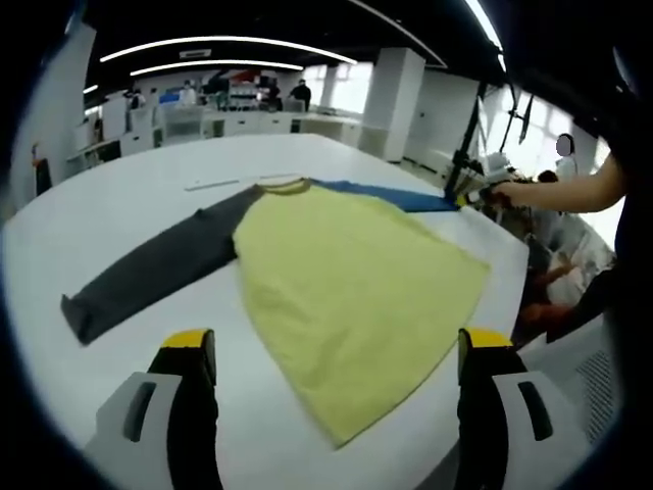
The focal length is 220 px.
(1) ok so the spot at [441, 121] and the spot at [282, 110], which one is further away from the camera in this shot
Solution: Of the two, the spot at [441, 121] and the spot at [282, 110], the farther is the spot at [441, 121].
(2) From where this photo was taken, how far away is the spot at [485, 249]? Report lengths in feet.
Solution: Seen from the camera, the spot at [485, 249] lies at a depth of 1.3 ft.
(3) How far from the camera would you say the spot at [398, 129] is? Report lengths in feet.
Solution: In this image, the depth of the spot at [398, 129] is roughly 12.7 ft.
(4) distance from the spot at [485, 249] to the spot at [441, 121]? Report lengths in feet.
Solution: Measured in 3D, the distance from the spot at [485, 249] to the spot at [441, 121] is 15.7 ft.
(5) the depth at the spot at [228, 316]? Report lengths in feet.
Solution: The camera is separated from the spot at [228, 316] by 0.6 ft.
(6) Is the spot at [197, 95] more than 8.1 ft from where the picture was taken?
Solution: Yes
(7) What's the depth to the spot at [203, 80]? Report lengths in feet.
Solution: The camera sees the spot at [203, 80] at a depth of 12.1 ft.
